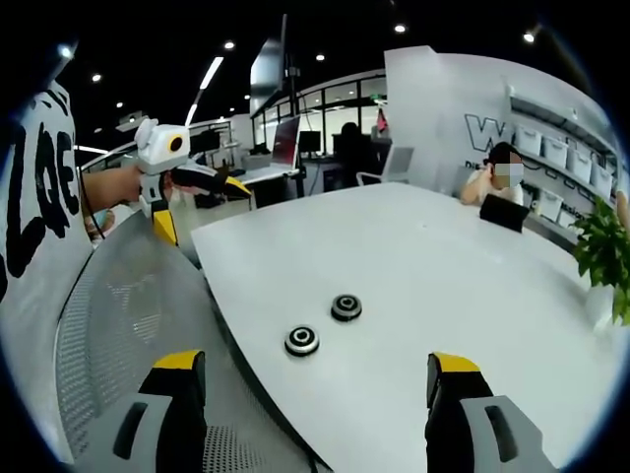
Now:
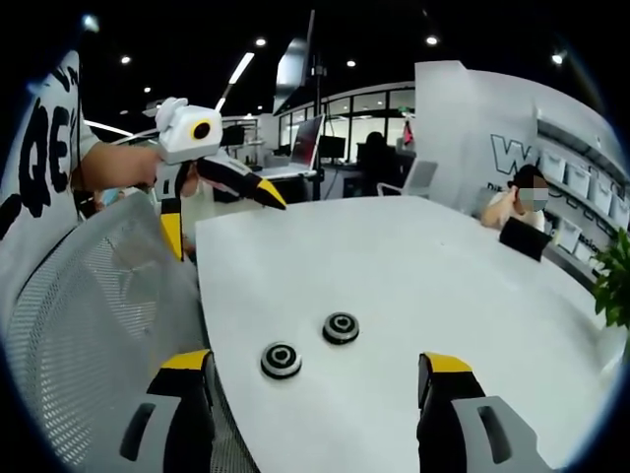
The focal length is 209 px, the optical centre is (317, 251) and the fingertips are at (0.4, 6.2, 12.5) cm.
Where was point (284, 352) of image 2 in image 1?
[304, 332]
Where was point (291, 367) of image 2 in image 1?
[311, 345]
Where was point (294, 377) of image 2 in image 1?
[315, 354]
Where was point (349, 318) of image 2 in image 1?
[353, 298]
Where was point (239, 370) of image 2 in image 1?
[266, 354]
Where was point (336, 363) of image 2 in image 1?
[346, 337]
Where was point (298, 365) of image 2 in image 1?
[317, 342]
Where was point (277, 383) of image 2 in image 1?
[300, 360]
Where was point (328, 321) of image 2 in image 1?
[335, 302]
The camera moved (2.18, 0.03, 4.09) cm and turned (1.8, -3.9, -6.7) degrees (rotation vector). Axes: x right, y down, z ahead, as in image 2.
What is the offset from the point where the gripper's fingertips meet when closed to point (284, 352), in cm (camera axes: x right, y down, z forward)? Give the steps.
Match in image 1: (304, 332)
Lens distortion: too large to triangulate
Depth ~ 19.9 cm
Right of the camera ~ -3.4 cm
Down from the camera ~ 10.5 cm
Offset = (right, down, depth) - fingertips = (-3.4, 10.5, 19.9) - (0.4, 6.2, 12.5) = (-3.8, 4.3, 7.4) cm
Between the fingers? no
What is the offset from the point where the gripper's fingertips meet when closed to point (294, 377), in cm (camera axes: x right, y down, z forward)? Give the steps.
Match in image 1: (315, 354)
Lens distortion: significant, but it mostly cancels in the depth
Without the rotation = (315, 354) rotated by (-1.8, 3.9, 6.7) degrees = (317, 362)
Parallax in x = 317 - 294 = 23 px
Pixels from centre = 317 - 317 = 0 px
Depth = (focal length * move right - pixels from centre * move ahead) / parallax = (209 * 2.18 - 0 * 4.09) / 23 = (455.62 - 0) / 23 = 455.62 / 23 = 19.8 cm
Right of the camera ~ -2.5 cm
Down from the camera ~ 13.8 cm
Offset = (right, down, depth) - fingertips = (-2.5, 13.8, 19.8) - (0.4, 6.2, 12.5) = (-2.9, 7.6, 7.3) cm
Between the fingers? no
